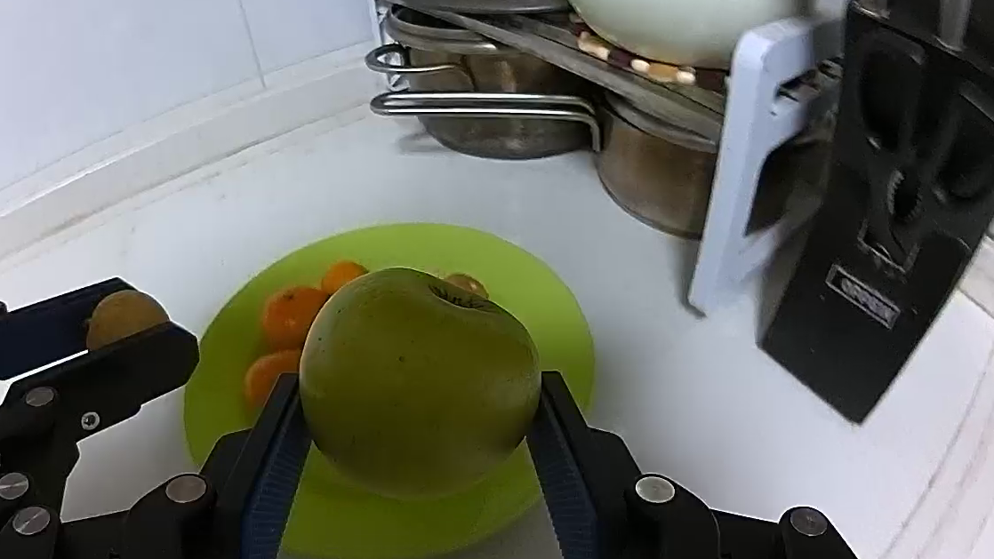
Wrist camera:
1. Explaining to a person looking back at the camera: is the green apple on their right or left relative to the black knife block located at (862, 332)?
right
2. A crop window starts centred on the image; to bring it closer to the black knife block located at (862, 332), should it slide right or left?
right
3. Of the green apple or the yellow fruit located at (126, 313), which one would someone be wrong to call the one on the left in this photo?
the green apple
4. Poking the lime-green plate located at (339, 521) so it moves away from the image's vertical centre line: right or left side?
right
